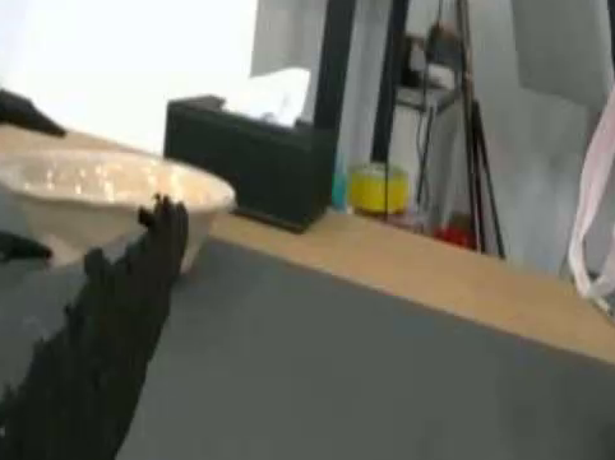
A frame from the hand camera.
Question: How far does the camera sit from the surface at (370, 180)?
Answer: ~112.2 cm

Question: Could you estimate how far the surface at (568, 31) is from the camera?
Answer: ~171.3 cm

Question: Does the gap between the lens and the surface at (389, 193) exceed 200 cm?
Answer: no

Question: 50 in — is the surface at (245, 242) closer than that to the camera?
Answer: yes

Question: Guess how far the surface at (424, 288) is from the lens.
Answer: ~69.9 cm

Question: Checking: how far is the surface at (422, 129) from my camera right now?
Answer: ~196.4 cm

